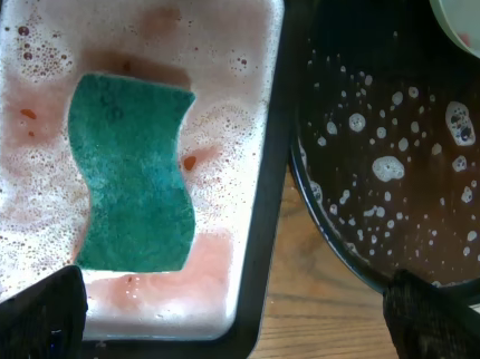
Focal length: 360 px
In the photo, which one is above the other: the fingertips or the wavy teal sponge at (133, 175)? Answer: The wavy teal sponge at (133, 175)
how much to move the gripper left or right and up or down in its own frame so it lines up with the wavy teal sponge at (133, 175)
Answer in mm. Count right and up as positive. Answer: -61, -32
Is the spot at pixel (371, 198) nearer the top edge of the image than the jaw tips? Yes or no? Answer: Yes
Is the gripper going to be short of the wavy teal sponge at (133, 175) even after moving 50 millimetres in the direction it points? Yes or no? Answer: Yes
